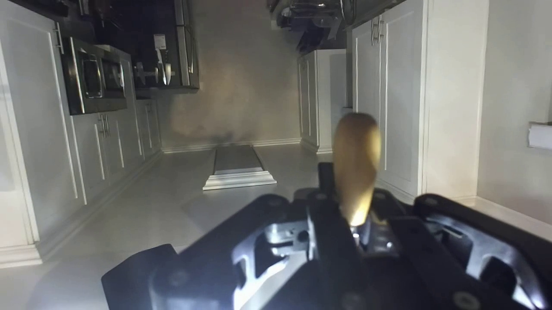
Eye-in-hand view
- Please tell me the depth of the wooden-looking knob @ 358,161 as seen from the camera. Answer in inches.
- Close to 5.1 in.
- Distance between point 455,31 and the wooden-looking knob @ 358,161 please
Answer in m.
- I'd say 1.786 m.
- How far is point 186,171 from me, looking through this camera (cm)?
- I'd say 273.6 cm.
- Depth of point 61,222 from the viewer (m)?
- About 1.480 m.
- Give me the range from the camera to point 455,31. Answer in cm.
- I'd say 157.2 cm.
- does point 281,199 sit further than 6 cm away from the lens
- yes
